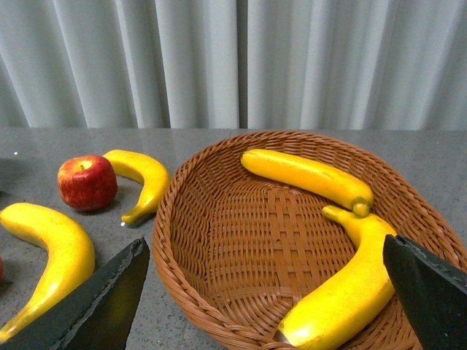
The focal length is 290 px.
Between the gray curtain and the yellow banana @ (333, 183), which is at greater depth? gray curtain
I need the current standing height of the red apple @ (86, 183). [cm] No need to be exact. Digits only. 7
